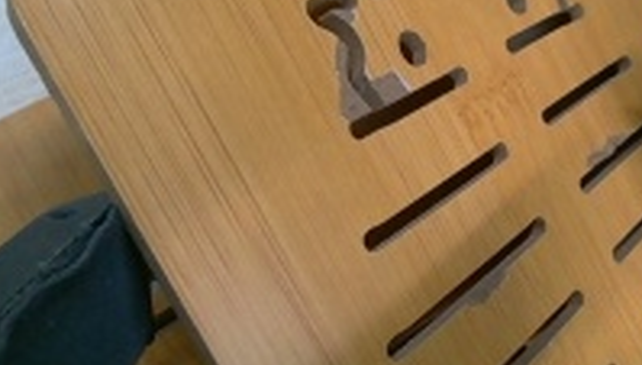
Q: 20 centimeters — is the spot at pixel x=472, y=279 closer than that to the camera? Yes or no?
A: Yes
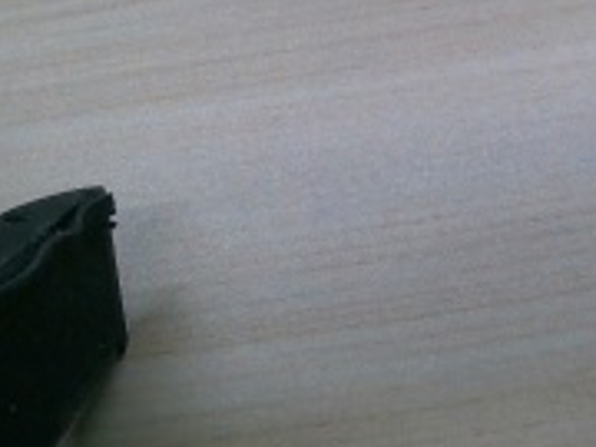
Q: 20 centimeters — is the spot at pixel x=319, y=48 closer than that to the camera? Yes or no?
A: Yes
